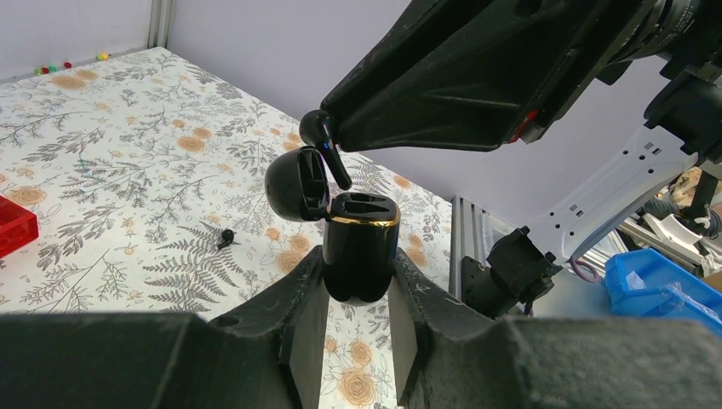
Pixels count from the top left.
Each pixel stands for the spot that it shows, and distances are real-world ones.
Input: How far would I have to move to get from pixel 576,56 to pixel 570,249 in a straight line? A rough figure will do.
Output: roughly 39 cm
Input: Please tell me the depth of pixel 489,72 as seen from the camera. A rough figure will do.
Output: roughly 14 cm
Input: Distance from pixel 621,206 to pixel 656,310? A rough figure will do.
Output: roughly 42 cm
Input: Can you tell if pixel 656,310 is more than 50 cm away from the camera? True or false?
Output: true
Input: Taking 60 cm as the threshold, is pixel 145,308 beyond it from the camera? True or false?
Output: false
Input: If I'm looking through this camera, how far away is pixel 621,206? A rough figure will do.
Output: roughly 44 cm
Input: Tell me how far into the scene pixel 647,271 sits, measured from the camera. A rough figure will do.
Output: roughly 81 cm
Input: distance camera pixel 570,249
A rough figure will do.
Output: roughly 46 cm
